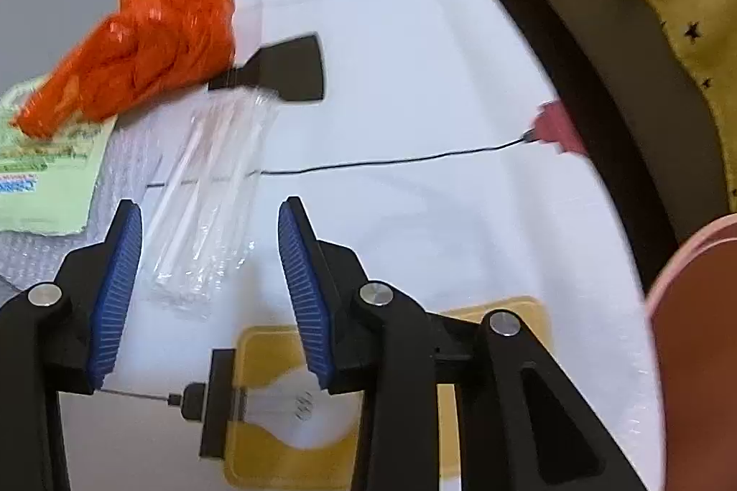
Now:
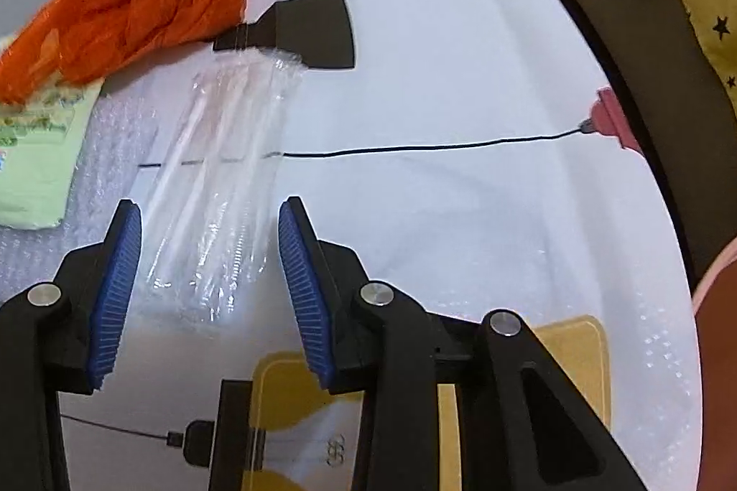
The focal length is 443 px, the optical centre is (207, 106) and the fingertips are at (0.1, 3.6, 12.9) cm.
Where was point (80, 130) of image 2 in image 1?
[98, 157]
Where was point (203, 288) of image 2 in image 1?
[197, 277]
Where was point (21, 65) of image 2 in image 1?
[48, 106]
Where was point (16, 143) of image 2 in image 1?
[45, 168]
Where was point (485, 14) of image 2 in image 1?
[442, 46]
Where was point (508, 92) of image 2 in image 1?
[460, 112]
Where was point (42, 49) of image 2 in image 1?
[65, 92]
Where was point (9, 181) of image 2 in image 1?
[40, 198]
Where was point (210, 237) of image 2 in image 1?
[203, 237]
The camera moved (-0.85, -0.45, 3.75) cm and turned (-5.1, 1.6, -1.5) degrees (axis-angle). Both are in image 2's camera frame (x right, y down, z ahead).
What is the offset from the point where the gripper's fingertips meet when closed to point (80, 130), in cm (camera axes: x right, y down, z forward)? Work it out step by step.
Same point in image 1: (98, 157)
Lens distortion: small
Without the rotation = (98, 157) rotated by (5.1, -1.6, 1.5) degrees = (85, 115)
Shift in y = 115 - 130 = -15 px
Pixels from centre = 115 - 106 = 9 px
Depth = (focal length · move down - pixels from centre · move ahead) / shift = (443 · (-0.45) - 9 · 3.75) / (-15) = (-199.35 - 33.75) / (-15) = -233.1 / (-15) = 15.5 cm
Right of the camera ≈ -4.6 cm
Down from the camera ≈ 0.9 cm
From the fingertips = (right, down, depth) - fingertips = (-4.6, 0.9, 15.5) - (0.1, 3.6, 12.9) = (-4.7, -2.7, 2.6) cm
Is that point where the fingertips would close? no
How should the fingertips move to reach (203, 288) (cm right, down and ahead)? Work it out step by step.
Same point in image 1: (197, 277)
Lens distortion: small
Without the rotation = (197, 277) rotated by (5.1, -1.6, 1.5) degrees = (181, 233)
Shift in y = 233 - 288 = -55 px
Pixels from centre = 233 - 106 = 127 px
Depth = (focal length · move down - pixels from centre · move ahead) / shift = (443 · (-0.45) - 127 · 3.75) / (-55) = (-199.35 - 476.25) / (-55) = -675.6 / (-55) = 12.3 cm
Right of the camera ≈ -0.1 cm
Down from the camera ≈ 5.4 cm
From the fingertips = (right, down, depth) - fingertips = (-0.1, 5.4, 12.3) - (0.1, 3.6, 12.9) = (-0.2, 1.8, -0.6) cm
Is that point where the fingertips would close? maybe
